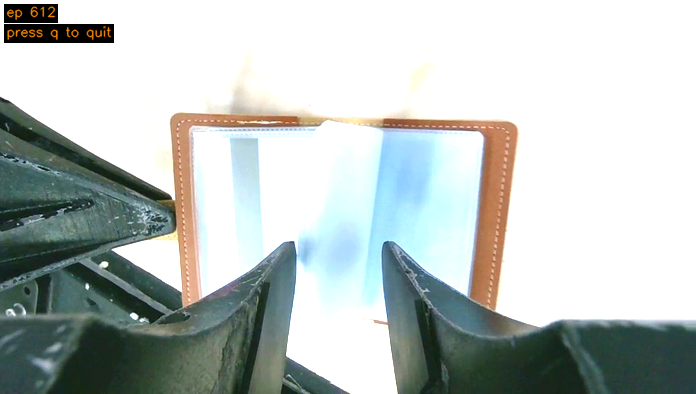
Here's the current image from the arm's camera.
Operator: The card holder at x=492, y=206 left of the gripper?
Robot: Nope.
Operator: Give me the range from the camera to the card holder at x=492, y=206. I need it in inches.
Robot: Roughly 6.3 inches.
